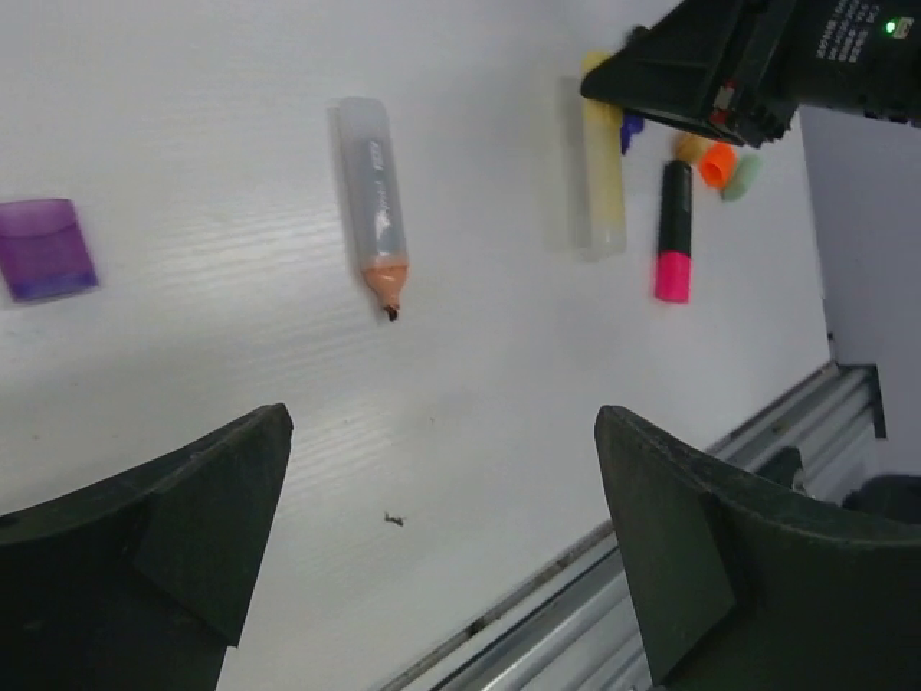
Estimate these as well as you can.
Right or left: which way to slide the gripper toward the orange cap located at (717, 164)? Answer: To bring the tool in line with the orange cap located at (717, 164), nudge it right.
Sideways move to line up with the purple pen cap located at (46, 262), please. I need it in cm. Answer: I need to move sideways to line up with the purple pen cap located at (46, 262), and the move is 13.2 cm to the left.
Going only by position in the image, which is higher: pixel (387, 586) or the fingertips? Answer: The fingertips are higher in the image.
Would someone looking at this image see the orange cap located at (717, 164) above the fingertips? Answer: Yes.
